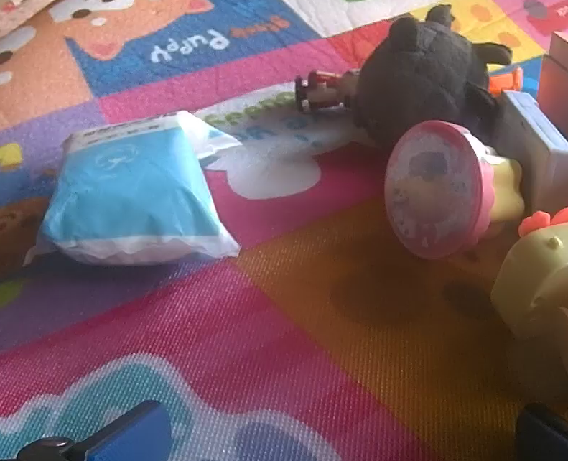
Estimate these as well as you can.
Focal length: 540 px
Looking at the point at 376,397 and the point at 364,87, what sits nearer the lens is the point at 376,397.
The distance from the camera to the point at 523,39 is 45 cm.
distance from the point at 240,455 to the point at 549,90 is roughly 29 cm
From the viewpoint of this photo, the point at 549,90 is 31 cm away.
